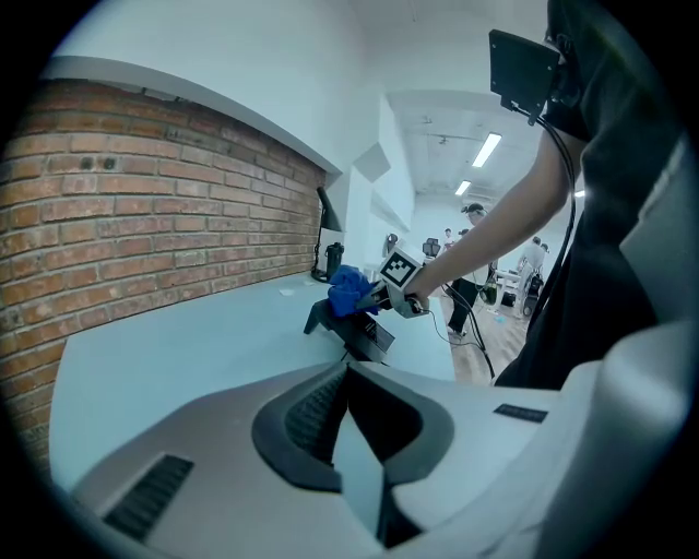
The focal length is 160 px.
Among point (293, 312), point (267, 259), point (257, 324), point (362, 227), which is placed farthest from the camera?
point (362, 227)

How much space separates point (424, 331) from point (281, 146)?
101.2 cm

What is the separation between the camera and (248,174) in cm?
55.6

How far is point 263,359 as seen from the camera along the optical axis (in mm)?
301

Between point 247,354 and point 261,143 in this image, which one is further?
point 261,143

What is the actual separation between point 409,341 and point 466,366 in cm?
150.3

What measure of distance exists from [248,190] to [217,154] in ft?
0.627

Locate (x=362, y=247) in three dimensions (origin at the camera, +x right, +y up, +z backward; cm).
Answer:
(10.0, 25.5, -131.6)

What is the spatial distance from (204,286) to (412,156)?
14.033 ft

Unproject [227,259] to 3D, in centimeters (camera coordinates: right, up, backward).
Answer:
(-49.1, 7.8, -57.3)

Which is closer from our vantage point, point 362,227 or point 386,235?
point 362,227

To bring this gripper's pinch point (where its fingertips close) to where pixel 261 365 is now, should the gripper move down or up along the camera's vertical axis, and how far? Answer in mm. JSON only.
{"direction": "down", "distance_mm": 120}

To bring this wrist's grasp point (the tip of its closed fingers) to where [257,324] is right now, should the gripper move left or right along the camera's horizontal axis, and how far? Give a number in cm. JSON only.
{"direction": "left", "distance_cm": 26.5}

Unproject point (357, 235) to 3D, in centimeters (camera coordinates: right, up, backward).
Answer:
(5.9, 32.7, -121.0)

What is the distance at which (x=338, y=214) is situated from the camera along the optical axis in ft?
3.428

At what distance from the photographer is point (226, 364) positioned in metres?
0.263

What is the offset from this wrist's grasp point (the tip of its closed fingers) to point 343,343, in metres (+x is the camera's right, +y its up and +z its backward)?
(-0.024, -0.109, -0.286)

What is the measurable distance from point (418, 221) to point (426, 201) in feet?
2.129

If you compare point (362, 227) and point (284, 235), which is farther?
point (362, 227)

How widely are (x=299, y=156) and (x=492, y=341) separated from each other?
288.1 cm

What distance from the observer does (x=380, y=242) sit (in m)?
2.594

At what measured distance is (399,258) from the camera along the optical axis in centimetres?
30.3

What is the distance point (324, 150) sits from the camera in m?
0.730

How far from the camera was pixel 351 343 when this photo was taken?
1.101 feet

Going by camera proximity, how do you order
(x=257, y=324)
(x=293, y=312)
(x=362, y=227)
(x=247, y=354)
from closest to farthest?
(x=247, y=354)
(x=257, y=324)
(x=293, y=312)
(x=362, y=227)

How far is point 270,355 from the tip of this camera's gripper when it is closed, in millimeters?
297

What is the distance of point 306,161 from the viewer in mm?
822
